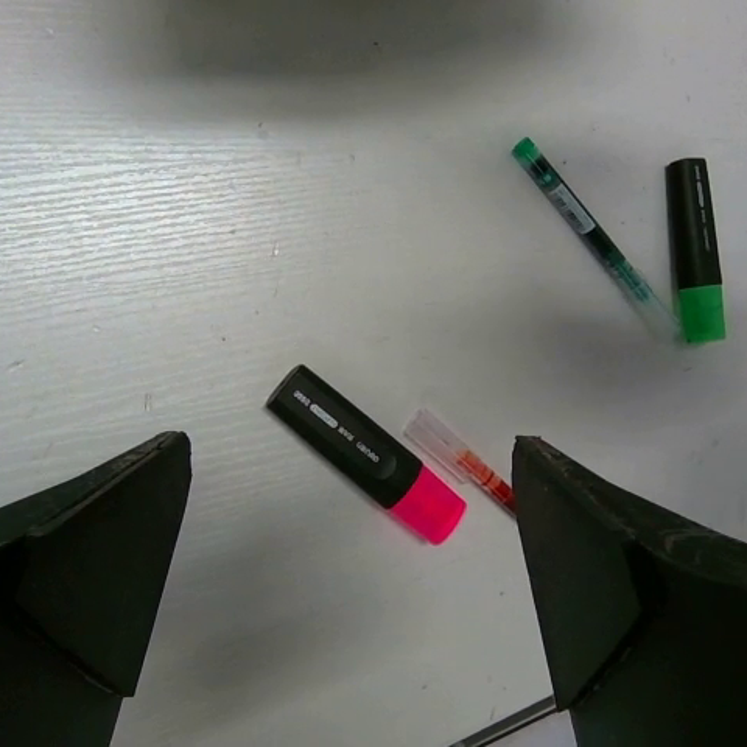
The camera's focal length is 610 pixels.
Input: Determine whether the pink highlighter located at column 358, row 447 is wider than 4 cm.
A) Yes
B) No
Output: B
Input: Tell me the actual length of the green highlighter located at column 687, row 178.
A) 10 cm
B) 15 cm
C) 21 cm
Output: A
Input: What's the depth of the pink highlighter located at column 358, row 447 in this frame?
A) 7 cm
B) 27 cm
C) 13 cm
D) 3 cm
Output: B
